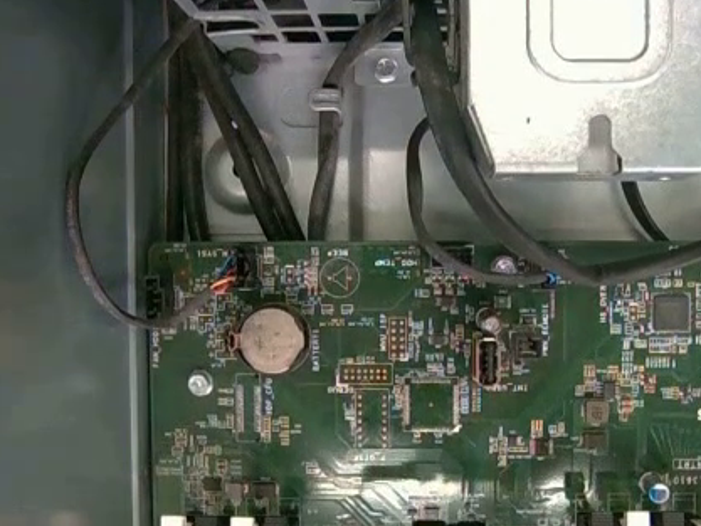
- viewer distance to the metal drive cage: 0.122 m
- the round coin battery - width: 0.023 m
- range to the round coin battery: 0.202 m
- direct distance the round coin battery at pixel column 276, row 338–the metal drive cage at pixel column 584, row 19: 0.125 m
